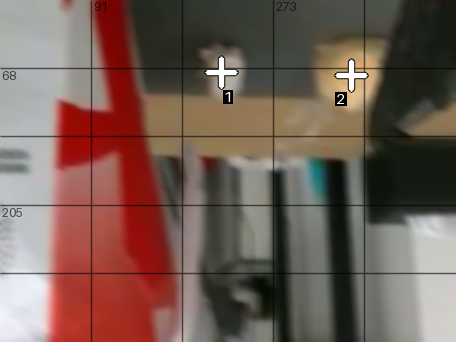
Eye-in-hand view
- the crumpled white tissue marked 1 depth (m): 0.539
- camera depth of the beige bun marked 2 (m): 0.532
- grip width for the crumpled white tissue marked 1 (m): 0.045
